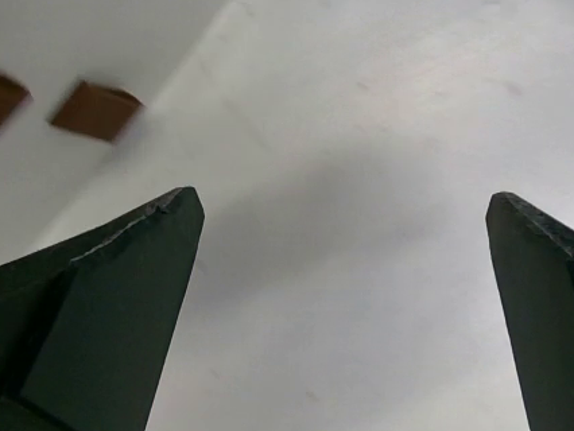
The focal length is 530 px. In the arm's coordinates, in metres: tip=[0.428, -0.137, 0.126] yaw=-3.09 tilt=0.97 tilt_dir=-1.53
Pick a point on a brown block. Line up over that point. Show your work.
Brown block: at (103, 119)
Where the gripper would land: (347, 198)
Gap right in the image ≈ -0.106 m
Gap up in the image ≈ 0.034 m
Image right, in the arm's axes = (cos(yaw), sin(yaw)) = (cos(-3.09), sin(-3.09)) = (-0.999, -0.052)
Image up, in the arm's axes = (-sin(yaw), cos(yaw)) = (0.052, -0.999)
Move = gap right × image right + gap up × image up = -0.106 × (-0.999, -0.052) + 0.034 × (0.052, -0.999) = (0.108, -0.028) m
Goal = tip + move = (0.428, -0.137) + (0.108, -0.028) = (0.536, -0.165) m
Length of the move = √(0.108² + (-0.028)²) = 0.112 m
Lined up before moving (within 0.02 m)? 0.112 ≥ 0.02, so no
